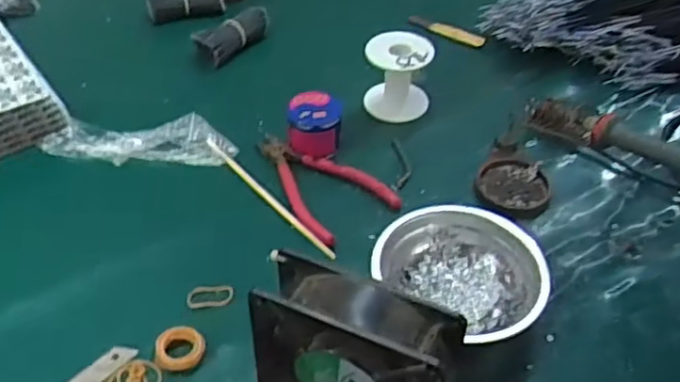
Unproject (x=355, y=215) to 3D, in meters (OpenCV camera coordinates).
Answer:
(0.014, 0.022, 0.604)

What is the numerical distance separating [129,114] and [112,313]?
0.868 feet

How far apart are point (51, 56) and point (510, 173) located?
19.90 inches

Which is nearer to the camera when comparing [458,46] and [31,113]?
[31,113]

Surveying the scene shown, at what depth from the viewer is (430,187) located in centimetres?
63.1

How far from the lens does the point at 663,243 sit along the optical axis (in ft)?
1.926

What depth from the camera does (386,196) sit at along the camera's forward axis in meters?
0.609

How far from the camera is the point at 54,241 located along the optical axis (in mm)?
563

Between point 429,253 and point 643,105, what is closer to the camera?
point 429,253

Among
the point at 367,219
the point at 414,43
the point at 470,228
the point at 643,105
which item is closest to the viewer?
the point at 470,228

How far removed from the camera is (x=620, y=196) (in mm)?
625

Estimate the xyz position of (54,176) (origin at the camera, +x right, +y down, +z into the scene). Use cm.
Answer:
(-25.7, -1.3, 61.5)

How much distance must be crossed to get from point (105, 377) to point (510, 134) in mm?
418

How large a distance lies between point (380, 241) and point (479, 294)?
0.087 m

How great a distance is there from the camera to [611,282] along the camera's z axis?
0.554 metres

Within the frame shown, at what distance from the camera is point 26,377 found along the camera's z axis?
0.475 meters

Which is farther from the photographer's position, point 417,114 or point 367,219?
point 417,114

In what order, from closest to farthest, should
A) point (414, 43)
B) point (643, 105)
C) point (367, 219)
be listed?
1. point (367, 219)
2. point (414, 43)
3. point (643, 105)

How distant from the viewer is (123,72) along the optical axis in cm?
74.8

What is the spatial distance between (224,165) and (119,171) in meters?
0.096

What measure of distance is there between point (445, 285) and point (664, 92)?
0.401 m

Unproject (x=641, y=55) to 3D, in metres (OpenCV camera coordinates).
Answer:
(0.335, -0.150, 0.758)

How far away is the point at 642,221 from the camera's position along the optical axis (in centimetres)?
60.1
